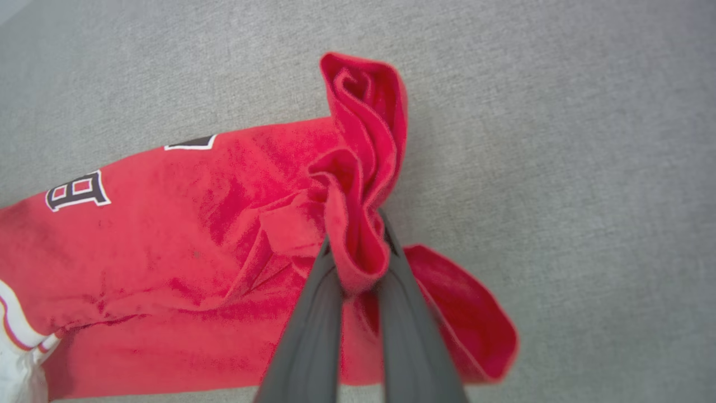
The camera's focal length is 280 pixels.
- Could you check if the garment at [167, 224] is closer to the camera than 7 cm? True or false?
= false
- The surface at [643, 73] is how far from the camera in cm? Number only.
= 12.7
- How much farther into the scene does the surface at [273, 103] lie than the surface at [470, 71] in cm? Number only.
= 2.2
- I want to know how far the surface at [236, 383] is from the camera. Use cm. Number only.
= 15.4
